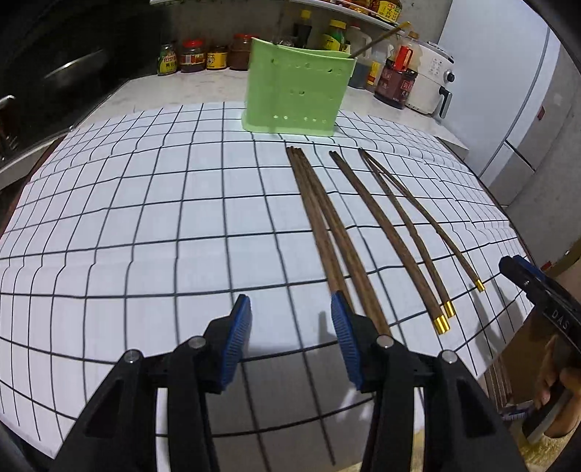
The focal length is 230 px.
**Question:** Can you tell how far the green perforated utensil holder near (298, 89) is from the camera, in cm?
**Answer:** 25.2 cm

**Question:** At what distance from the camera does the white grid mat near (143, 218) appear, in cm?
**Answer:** 17.0 cm

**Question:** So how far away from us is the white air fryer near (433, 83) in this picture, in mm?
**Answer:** 552 mm

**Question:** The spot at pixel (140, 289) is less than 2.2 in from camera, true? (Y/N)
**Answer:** N

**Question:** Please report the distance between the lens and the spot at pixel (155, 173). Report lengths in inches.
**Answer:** 8.2 in

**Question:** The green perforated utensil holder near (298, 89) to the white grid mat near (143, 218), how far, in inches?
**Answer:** 9.4 in

